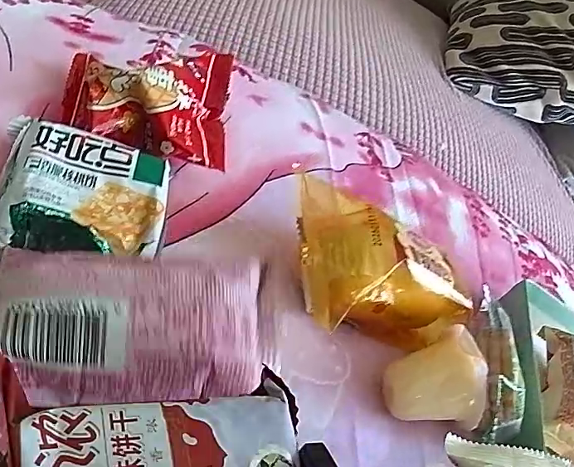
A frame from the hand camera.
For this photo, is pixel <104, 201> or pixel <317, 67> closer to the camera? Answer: Pixel <104, 201>
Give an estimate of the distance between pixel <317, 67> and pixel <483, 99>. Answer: About 8.4 in
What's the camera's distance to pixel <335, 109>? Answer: About 14.5 in
